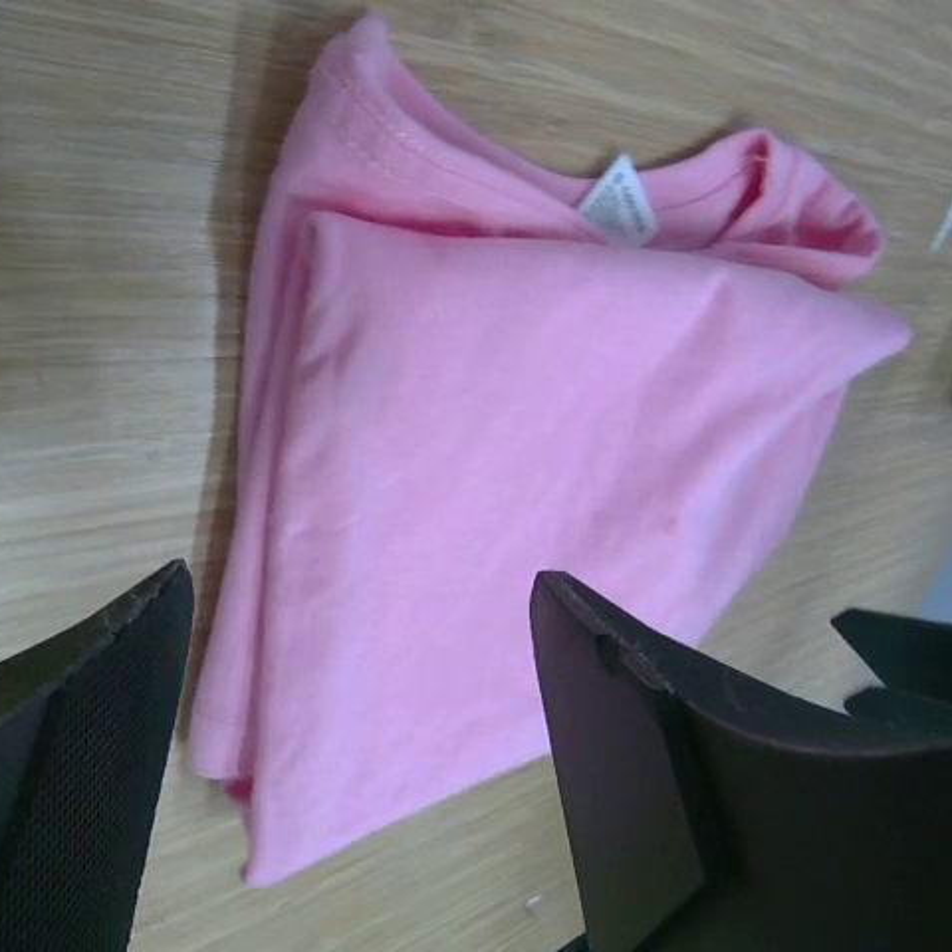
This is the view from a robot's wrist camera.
If the gripper pushed the white tag at pixel column 613, row 207 sideways away from itself, which way would the white tag at pixel column 613, row 207 slide, left or right, from the camera's view?
right

In the camera image, if the gripper moves a little to the left, is it moving away from or toward the white tag at pixel column 613, row 207?
away from

